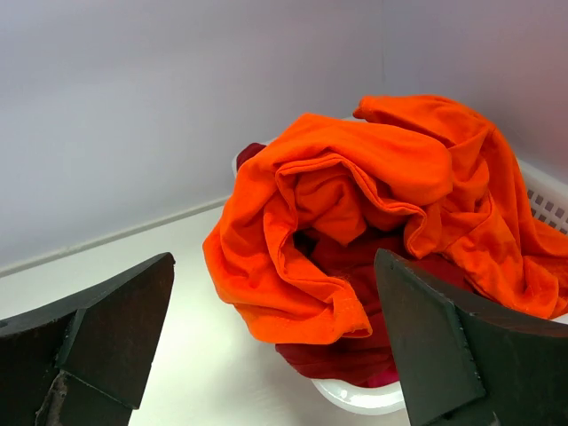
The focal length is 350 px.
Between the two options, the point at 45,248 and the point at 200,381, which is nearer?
the point at 200,381

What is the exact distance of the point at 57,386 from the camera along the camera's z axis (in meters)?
0.075

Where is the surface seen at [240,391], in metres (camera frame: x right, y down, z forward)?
(-0.041, 0.161, 0.318)

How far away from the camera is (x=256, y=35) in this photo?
1.557 ft

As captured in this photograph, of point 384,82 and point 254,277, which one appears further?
point 384,82

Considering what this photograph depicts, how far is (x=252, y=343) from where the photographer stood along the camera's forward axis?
0.355 meters

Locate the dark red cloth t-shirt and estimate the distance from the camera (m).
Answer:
[355, 359], 0.207 m

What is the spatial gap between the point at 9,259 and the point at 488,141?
0.670m

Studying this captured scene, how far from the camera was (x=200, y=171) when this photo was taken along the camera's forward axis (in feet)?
1.834

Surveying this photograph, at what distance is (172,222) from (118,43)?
0.258 metres

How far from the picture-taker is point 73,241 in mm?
558

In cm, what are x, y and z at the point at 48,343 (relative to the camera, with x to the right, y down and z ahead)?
(-4.9, 2.7, 7.2)

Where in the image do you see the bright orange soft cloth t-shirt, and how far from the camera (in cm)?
(355, 204), 24.5 cm

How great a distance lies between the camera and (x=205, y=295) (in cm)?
41.7

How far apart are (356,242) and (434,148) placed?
0.087 m

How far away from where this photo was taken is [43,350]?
70 millimetres

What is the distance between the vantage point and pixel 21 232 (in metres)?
0.527

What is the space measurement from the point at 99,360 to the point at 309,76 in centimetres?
50.8

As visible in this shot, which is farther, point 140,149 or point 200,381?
point 140,149
